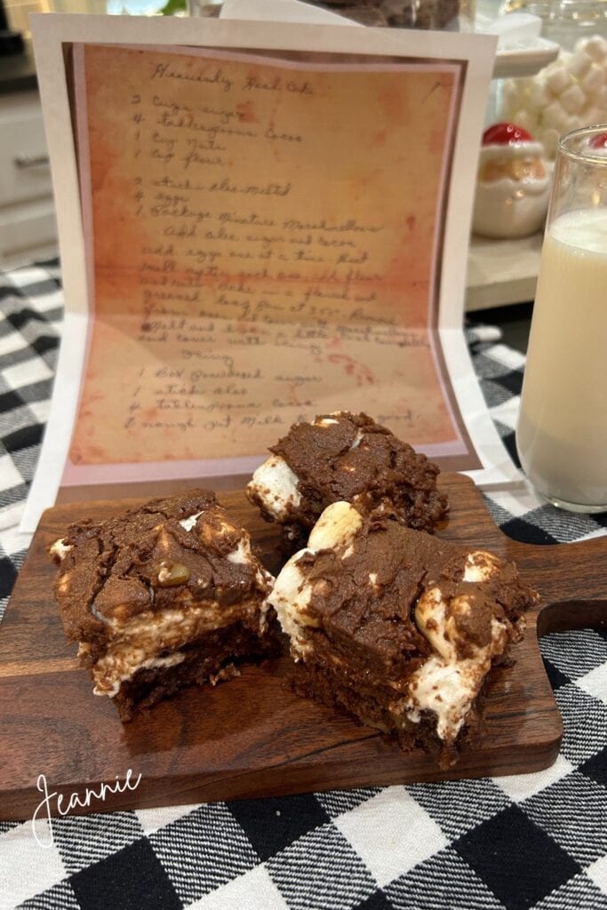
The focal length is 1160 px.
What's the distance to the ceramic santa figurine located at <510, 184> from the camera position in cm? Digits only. 87.0
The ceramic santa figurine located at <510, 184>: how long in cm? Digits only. 8.5
